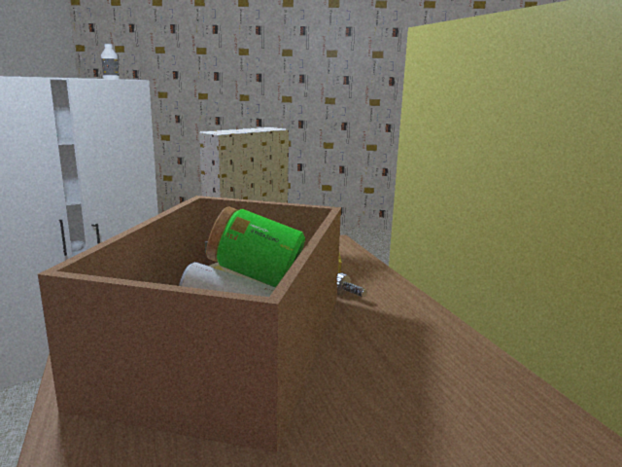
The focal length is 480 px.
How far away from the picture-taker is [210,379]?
0.495 metres

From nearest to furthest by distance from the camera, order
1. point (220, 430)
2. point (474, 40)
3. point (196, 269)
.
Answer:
point (220, 430), point (196, 269), point (474, 40)

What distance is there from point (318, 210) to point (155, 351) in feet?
1.263

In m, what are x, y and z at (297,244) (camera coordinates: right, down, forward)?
(-0.016, 0.014, 0.607)

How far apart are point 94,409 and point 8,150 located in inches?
66.04

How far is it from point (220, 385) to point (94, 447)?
149 mm

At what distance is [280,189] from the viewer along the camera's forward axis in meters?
1.015

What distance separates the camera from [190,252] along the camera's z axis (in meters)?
0.825

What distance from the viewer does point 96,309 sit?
50.0 centimetres

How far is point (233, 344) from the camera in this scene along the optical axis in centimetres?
47.6

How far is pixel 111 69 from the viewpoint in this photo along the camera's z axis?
2083 mm

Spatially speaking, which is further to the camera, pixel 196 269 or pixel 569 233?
pixel 569 233

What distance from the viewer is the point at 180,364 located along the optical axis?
1.632ft

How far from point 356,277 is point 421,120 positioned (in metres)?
0.415

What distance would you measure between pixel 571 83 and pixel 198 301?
63.5 cm

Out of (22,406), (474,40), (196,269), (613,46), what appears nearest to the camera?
(196,269)

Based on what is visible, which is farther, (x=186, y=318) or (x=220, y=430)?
(x=220, y=430)

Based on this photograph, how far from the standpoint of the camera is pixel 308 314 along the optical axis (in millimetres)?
607

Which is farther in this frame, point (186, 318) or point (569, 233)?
point (569, 233)

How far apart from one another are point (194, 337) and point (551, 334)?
0.608 m

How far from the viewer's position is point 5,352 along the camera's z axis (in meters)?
2.029

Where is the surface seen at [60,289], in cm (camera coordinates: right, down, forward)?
(-26.0, 5.8, 50.3)

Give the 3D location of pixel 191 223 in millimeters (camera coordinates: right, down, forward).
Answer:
(-202, -17, 823)
